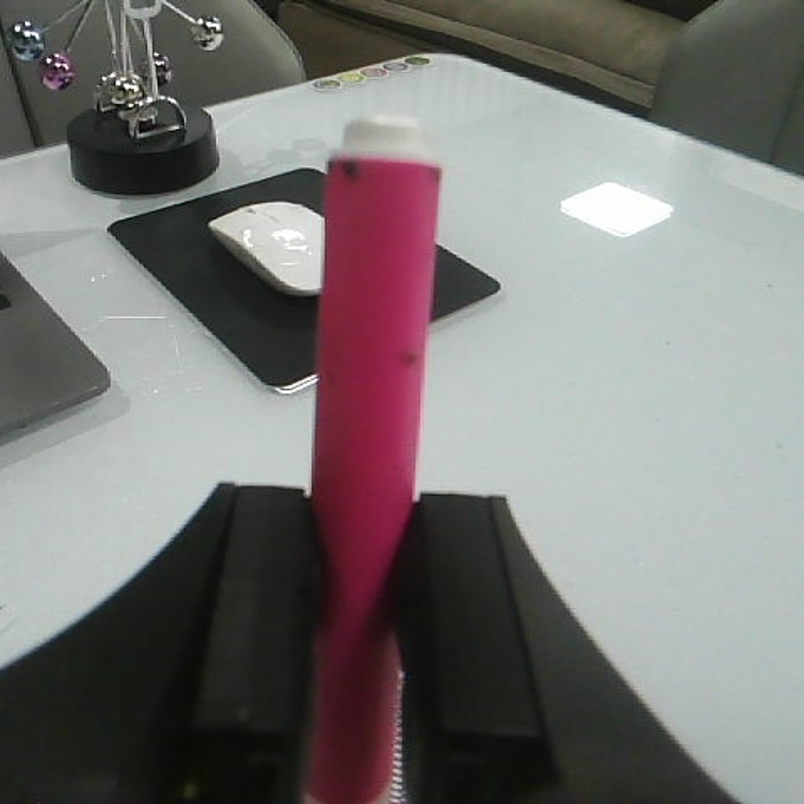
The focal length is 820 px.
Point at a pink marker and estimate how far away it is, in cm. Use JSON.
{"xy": [382, 188], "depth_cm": 9.7}
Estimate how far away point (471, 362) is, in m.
0.430
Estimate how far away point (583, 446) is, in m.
0.381
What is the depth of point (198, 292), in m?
0.476
